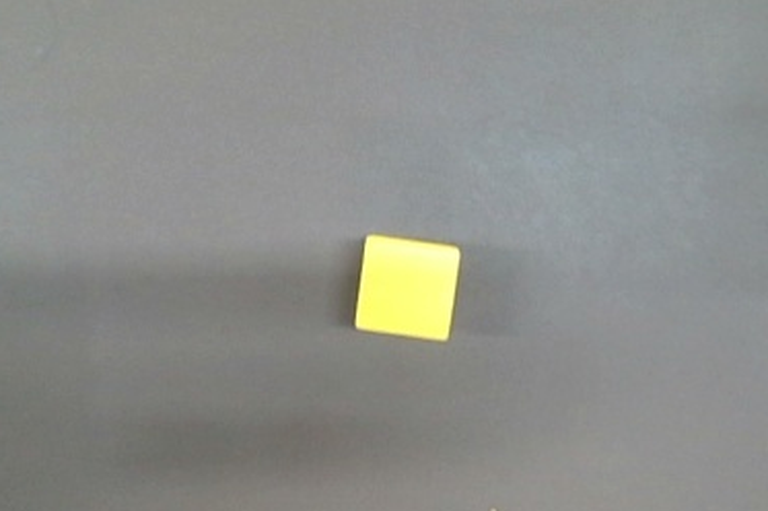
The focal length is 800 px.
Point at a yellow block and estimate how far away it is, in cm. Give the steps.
Pixel: (410, 277)
Opposite edges: (361, 281), (453, 294)
Apparent size = sqrt((453 - 361)**2 + (294 - 281)**2) = 93 px
Actual size ~ 4.9 cm
Distance = focal length * actual size / apparent size = 800 * 4.9 / 93 = 42.2 cm
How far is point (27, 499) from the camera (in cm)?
49.5
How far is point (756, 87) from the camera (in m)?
0.44
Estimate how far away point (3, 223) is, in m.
0.47
